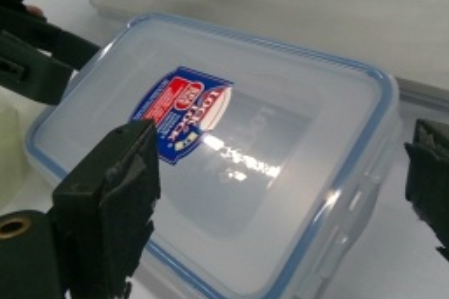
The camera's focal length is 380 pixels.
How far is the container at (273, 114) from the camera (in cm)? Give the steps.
Physical size ~ 12.4 cm
Opposite edges: (141, 264), (282, 43)
Size in pixels = sqrt((282 - 141)**2 + (264 - 43)**2) = 262 px
Distance = focal length * physical size / size in pixels = 380 * 12.4 / 262 = 18.0 cm
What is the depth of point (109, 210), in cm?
6.9
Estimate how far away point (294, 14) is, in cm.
29.3
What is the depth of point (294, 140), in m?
0.162
